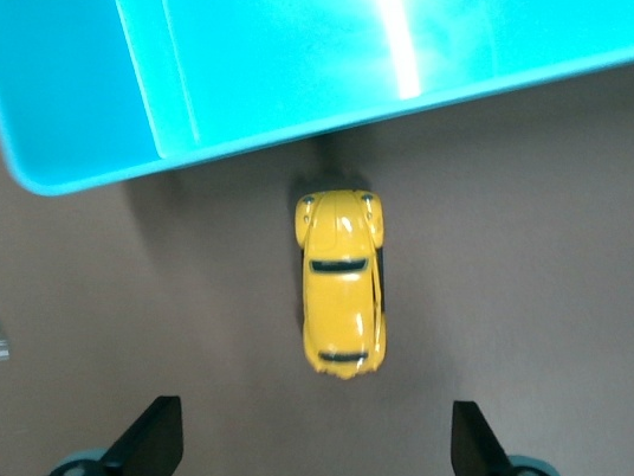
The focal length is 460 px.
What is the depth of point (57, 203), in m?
0.271
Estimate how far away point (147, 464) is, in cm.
12.5
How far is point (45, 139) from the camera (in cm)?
17.9
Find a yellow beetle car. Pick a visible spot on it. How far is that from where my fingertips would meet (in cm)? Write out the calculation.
Where the fingertips would meet: at (317, 426), depth ≈ 16.4 cm
Yellow beetle car: at (343, 282), depth ≈ 23.5 cm
Ahead = object depth − fingertip depth = 23.5 − 16.4 = 7.1 cm
Right of the fingertips ≈ 0.9 cm
Down from the fingertips ≈ -4.7 cm
Straight-line distance = √(ahead² + right² + down²) = √(7.1² + 0.9² + (-4.7)²) = 8.6 cm
